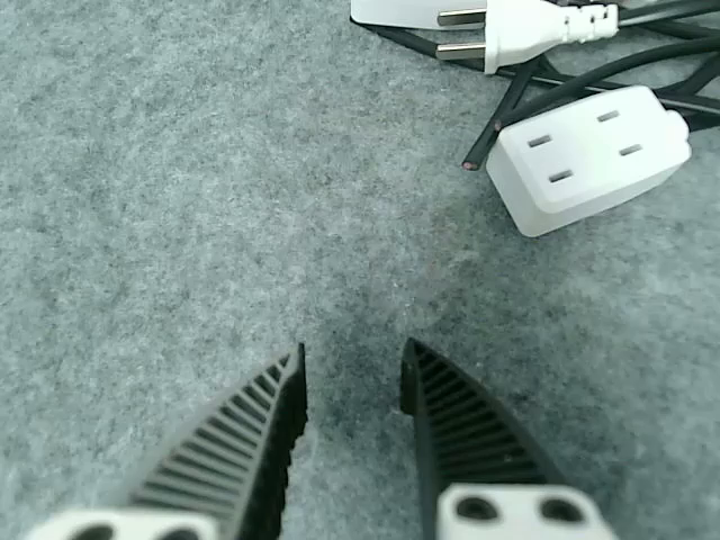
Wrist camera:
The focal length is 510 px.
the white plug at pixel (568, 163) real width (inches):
1.3
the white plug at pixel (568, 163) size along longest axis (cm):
5.5
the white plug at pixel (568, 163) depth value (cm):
14.1
